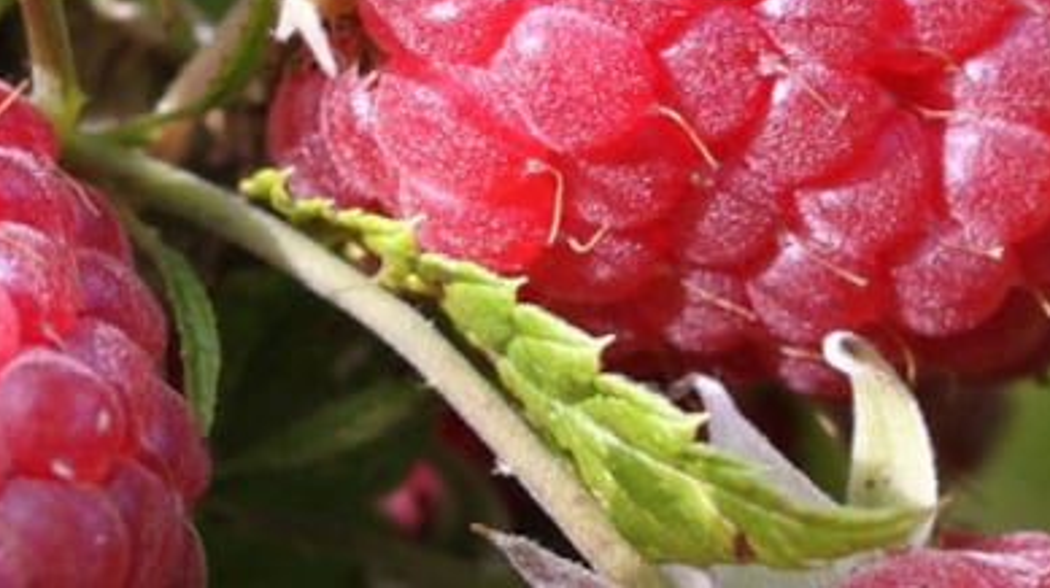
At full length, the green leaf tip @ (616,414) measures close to 17 millimeters.
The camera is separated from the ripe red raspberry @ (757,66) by 117 millimeters.
